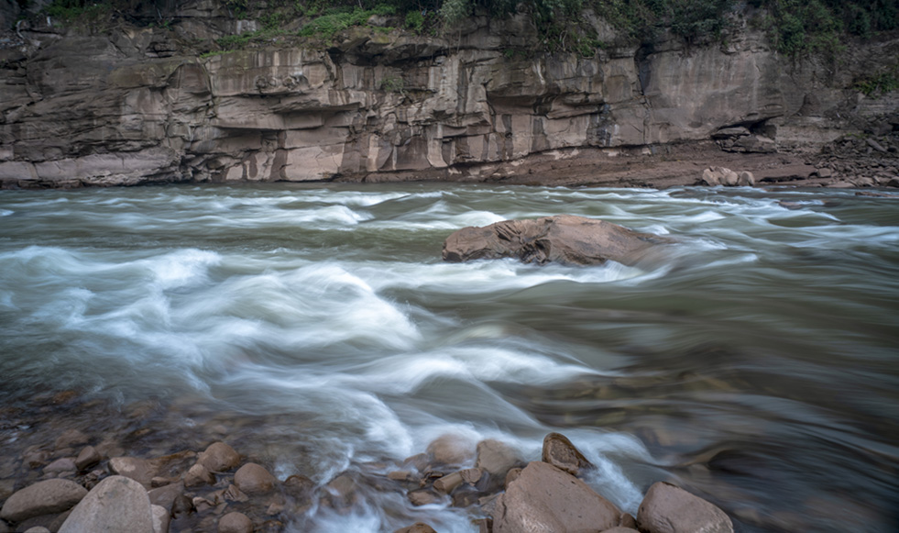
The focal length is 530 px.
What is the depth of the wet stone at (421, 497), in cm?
233.8
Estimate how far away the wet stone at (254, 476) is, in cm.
233.8
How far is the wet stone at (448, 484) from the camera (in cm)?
241.0
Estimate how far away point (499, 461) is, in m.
2.598
